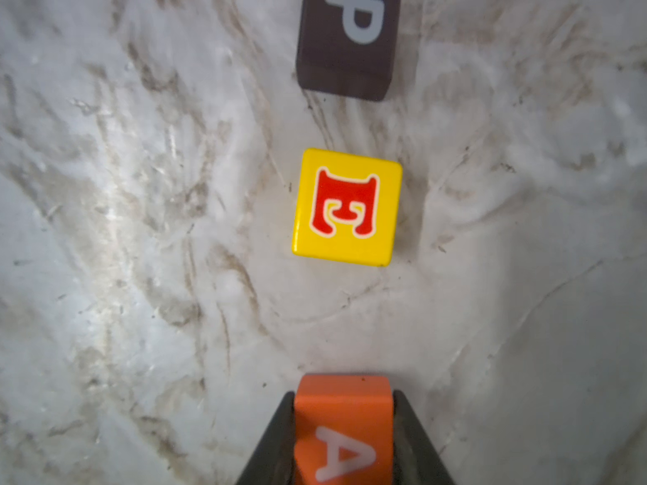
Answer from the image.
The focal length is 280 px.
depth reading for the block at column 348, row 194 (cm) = 7.9
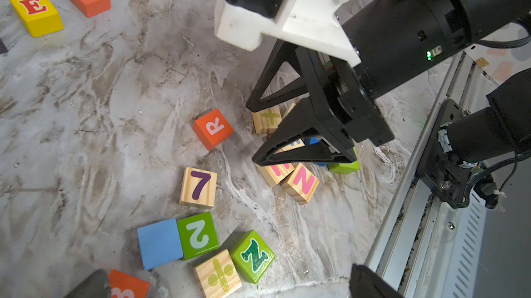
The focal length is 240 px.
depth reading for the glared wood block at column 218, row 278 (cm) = 19.1
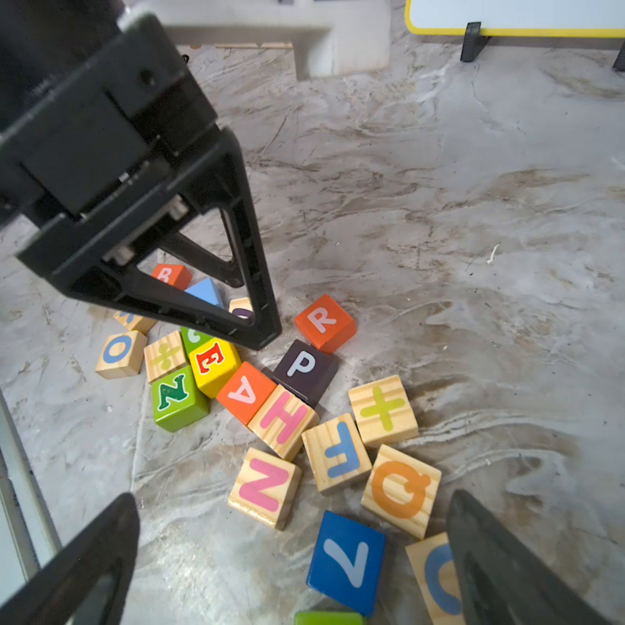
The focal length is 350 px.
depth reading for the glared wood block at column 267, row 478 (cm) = 18.5
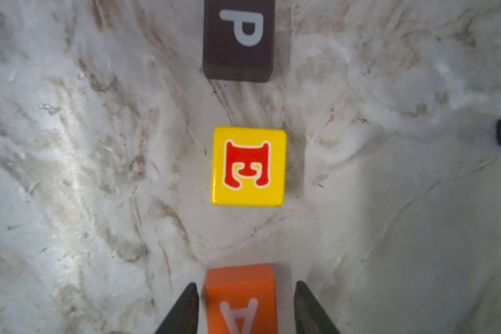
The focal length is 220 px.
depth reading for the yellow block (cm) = 8.4
